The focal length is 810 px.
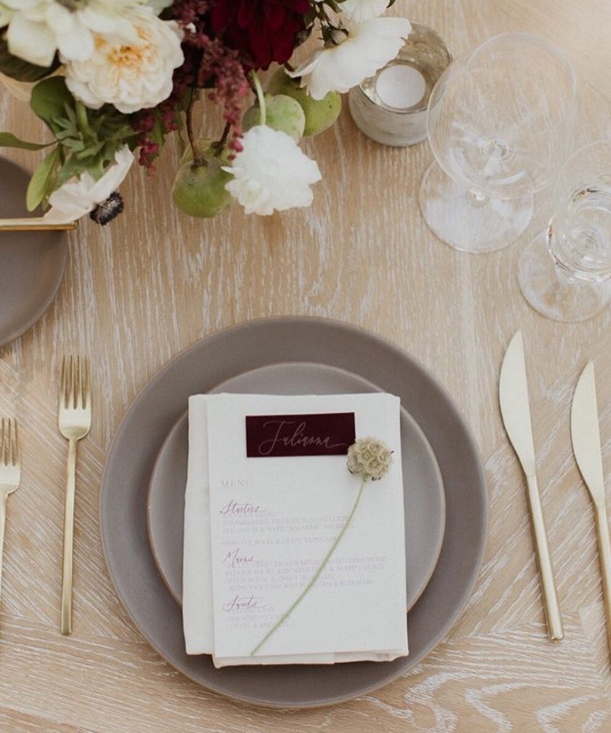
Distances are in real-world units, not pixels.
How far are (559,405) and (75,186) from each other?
18.8 inches

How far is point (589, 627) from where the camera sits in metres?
0.72

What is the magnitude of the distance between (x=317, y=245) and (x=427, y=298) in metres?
0.12

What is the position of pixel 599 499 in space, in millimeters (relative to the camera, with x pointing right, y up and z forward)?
(269, -122, 742)

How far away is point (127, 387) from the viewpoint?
765mm

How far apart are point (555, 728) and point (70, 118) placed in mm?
628

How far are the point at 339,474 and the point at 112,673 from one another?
264mm

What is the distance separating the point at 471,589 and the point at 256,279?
0.35 metres

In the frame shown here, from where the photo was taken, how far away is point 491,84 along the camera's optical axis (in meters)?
0.76

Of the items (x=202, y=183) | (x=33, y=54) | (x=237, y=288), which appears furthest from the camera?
(x=237, y=288)

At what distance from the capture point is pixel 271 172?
1.77 feet

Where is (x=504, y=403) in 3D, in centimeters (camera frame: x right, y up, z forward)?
(19, -3, 76)

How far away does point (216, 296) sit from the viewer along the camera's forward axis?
31.0 inches

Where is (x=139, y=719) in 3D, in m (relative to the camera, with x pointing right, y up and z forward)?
(-0.14, -0.30, 0.70)

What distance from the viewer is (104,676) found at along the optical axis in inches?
27.8

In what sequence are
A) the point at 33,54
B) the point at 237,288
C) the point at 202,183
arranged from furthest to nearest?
1. the point at 237,288
2. the point at 202,183
3. the point at 33,54

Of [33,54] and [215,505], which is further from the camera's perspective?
[215,505]

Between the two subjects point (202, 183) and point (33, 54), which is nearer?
point (33, 54)

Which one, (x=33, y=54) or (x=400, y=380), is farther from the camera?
(x=400, y=380)

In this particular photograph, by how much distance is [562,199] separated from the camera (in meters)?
0.78

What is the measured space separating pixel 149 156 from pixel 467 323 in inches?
13.9

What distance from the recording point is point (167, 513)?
70 centimetres

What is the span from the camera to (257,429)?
703 millimetres
